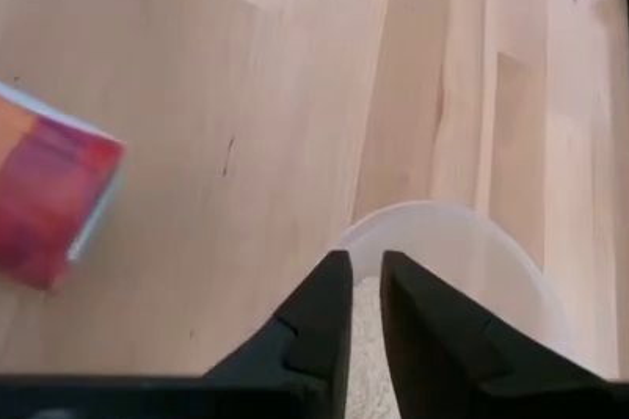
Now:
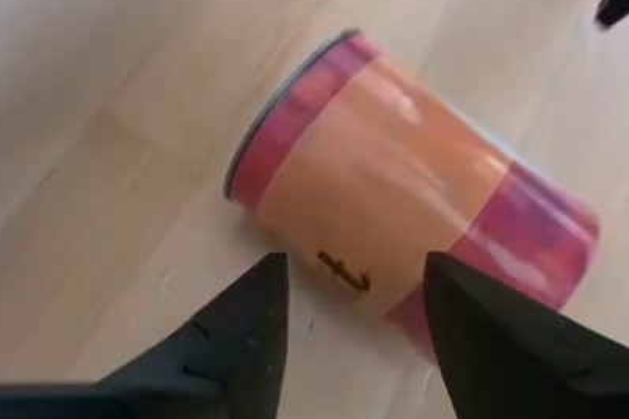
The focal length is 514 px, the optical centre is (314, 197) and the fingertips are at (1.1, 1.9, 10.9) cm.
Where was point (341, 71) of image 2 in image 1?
out of view
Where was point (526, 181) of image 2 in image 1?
[54, 131]
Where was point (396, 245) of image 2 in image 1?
out of view
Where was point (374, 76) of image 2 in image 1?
out of view
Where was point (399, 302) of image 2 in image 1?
out of view
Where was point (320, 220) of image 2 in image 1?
out of view
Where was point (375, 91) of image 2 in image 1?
out of view
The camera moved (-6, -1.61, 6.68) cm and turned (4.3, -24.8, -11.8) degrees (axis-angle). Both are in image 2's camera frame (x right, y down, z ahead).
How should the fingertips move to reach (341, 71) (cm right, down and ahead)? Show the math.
In image 1: out of view, so can't triangulate
Depth by eye ~ 13.0 cm
Right of the camera = (x - centre x) * depth / focal length = (341 - 314) * 13.0 / 514 = 0.7 cm
Down from the camera = (y - centre y) * depth / focal length = (71 - 197) * 13.0 / 514 = -3.2 cm
From the fingertips = (right, down, depth) - fingertips = (0.7, -3.2, 13.0) - (1.1, 1.9, 10.9) = (-0.4, -5.1, 2.1) cm
Between the fingers? no
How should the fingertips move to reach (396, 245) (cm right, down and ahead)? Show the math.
In image 1: out of view, so can't triangulate
Depth by eye ~ 12.6 cm
Right of the camera = (x - centre x) * depth / focal length = (396 - 314) * 12.6 / 514 = 2.0 cm
Down from the camera = (y - centre y) * depth / focal length = (245 - 197) * 12.6 / 514 = 1.2 cm
From the fingertips = (right, down, depth) - fingertips = (2.0, 1.2, 12.6) - (1.1, 1.9, 10.9) = (0.9, -0.7, 1.7) cm
Between the fingers? no
